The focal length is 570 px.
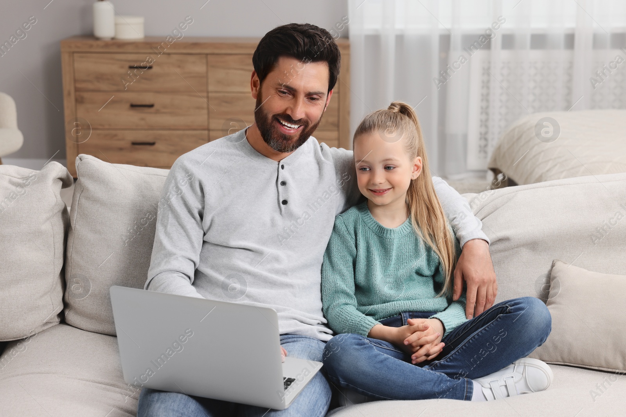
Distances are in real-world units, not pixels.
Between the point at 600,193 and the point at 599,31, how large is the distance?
2.85m

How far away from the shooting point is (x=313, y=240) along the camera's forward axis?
1354 millimetres

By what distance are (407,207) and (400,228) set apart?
77 mm

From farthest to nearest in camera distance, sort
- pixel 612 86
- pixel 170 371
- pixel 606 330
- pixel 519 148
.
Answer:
pixel 612 86
pixel 519 148
pixel 606 330
pixel 170 371

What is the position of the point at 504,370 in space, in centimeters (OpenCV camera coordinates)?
(40, 34, 120)

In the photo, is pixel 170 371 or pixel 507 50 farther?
pixel 507 50

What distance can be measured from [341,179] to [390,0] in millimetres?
2671

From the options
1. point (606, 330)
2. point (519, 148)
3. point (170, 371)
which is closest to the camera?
point (170, 371)

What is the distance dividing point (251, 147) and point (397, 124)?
0.36m

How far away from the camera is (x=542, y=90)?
3877 millimetres

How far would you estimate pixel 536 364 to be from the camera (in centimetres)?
119

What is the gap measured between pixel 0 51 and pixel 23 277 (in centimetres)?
324

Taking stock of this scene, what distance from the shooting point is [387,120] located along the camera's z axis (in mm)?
1374

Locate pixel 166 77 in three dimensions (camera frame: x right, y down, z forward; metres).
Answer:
(-0.90, -0.81, 3.53)

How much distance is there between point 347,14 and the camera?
3830mm

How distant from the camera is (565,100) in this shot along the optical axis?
3.87 metres

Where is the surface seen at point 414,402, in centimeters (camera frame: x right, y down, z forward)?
(20, 38, 111)

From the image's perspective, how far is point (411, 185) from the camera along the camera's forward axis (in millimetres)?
1441

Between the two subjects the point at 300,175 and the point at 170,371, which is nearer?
the point at 170,371

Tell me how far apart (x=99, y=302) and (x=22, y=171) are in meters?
0.39

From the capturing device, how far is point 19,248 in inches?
51.2

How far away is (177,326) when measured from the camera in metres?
0.96

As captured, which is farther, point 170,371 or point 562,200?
point 562,200
